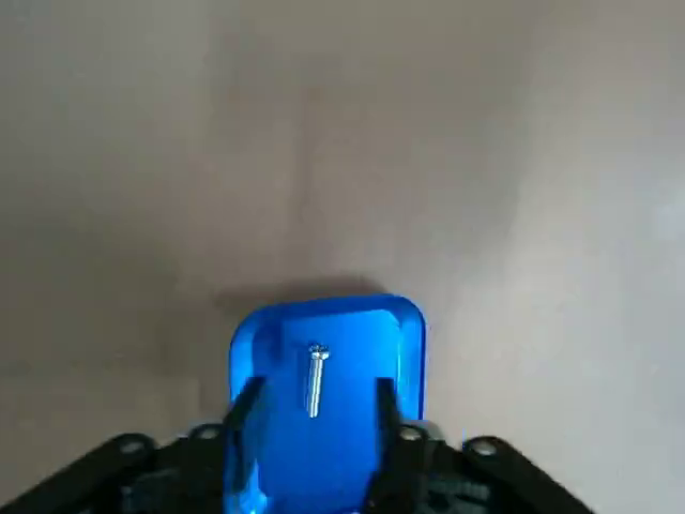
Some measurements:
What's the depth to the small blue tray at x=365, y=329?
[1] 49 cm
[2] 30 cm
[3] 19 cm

3

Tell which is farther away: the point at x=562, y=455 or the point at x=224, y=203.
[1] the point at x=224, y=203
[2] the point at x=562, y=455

2

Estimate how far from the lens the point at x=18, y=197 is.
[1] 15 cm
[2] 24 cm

1

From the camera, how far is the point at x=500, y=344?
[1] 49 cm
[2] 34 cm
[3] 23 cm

3

